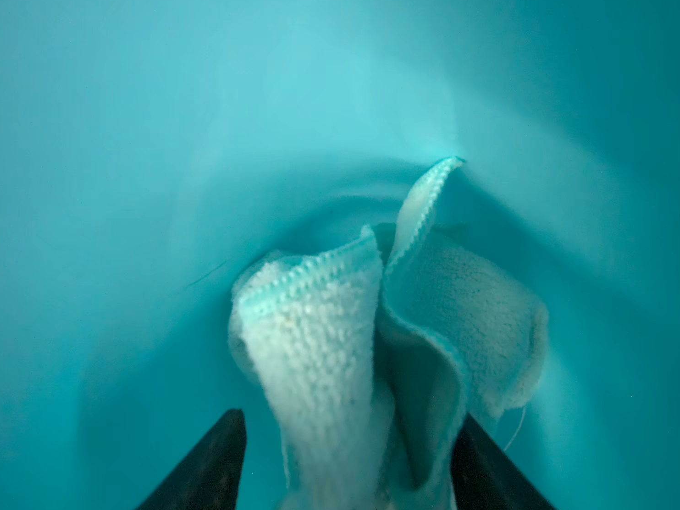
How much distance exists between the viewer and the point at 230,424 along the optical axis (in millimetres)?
85

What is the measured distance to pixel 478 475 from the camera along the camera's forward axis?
0.071 m

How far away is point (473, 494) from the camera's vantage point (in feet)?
0.245

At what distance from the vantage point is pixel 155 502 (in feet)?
0.199

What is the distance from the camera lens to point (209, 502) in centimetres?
7.3
